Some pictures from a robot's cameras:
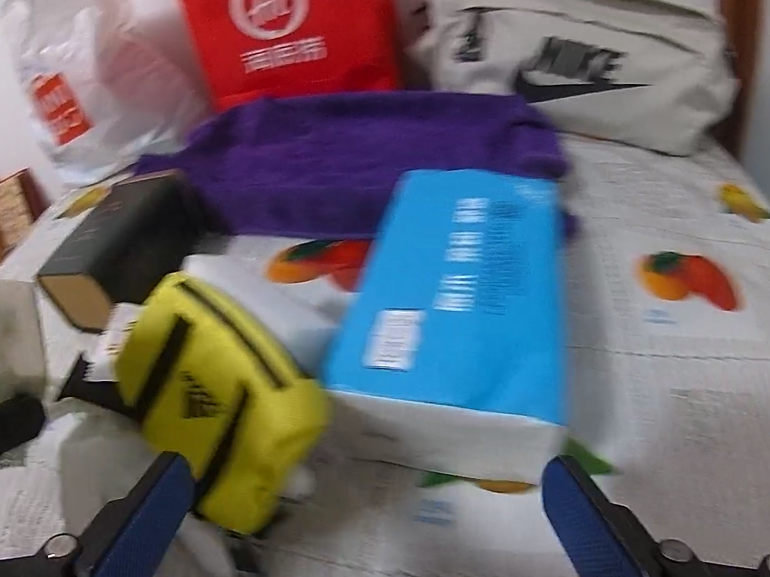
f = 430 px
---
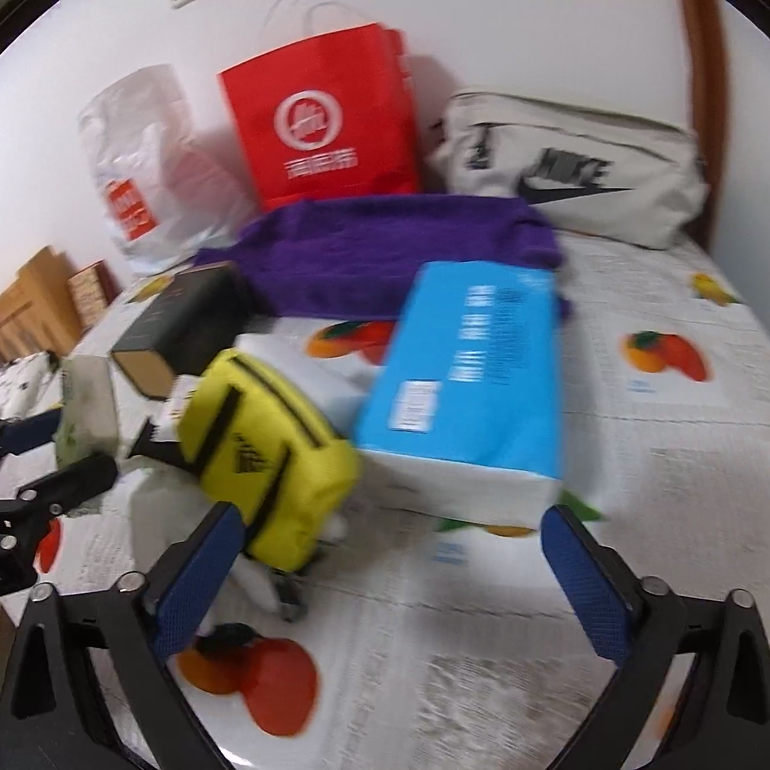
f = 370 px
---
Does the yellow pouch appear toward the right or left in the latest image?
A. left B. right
A. left
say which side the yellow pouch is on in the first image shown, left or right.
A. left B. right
A. left
